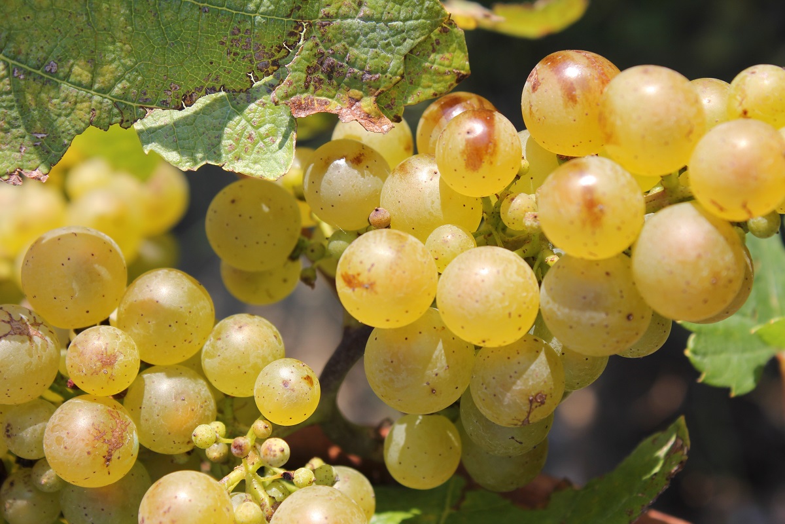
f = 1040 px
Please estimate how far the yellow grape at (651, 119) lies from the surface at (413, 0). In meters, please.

0.051

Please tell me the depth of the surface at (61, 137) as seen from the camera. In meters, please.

0.179

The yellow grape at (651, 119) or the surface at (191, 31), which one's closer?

yellow grape at (651, 119)

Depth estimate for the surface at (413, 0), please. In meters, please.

0.180

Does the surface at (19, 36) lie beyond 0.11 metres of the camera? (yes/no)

Yes

